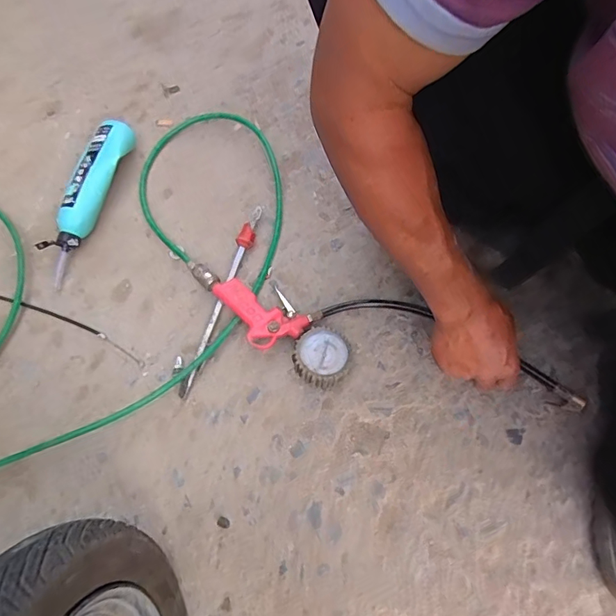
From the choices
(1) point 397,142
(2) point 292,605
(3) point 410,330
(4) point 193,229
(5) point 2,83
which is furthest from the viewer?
(5) point 2,83

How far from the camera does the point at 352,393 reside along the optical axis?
56.5 cm

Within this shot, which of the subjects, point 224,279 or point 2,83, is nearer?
point 224,279

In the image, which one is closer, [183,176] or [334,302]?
[334,302]

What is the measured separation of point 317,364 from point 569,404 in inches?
11.38

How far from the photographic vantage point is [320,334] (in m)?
0.560

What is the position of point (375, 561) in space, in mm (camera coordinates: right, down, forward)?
(73, 276, 502)

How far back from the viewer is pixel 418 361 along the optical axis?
0.574 meters

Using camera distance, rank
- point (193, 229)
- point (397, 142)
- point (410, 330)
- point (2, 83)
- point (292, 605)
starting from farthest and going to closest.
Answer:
point (2, 83) > point (193, 229) > point (410, 330) > point (292, 605) > point (397, 142)

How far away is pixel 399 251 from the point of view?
414 millimetres

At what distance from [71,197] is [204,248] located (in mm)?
192

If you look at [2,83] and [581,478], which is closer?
[581,478]

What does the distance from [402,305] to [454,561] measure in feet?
0.971

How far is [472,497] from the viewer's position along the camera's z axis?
51.9 cm

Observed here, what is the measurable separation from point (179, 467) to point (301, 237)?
0.336m

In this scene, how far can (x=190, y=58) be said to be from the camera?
2.536 ft

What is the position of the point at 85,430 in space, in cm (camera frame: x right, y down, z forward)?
(-25.4, 13.9, 52.7)

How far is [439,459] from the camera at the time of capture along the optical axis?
535mm

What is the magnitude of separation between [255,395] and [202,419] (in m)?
0.070

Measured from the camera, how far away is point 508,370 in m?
0.485

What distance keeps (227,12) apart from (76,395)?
68.3 centimetres

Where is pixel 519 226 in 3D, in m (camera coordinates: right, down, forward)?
(0.238, -0.092, 0.521)

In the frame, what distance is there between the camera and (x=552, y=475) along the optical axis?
52.2cm
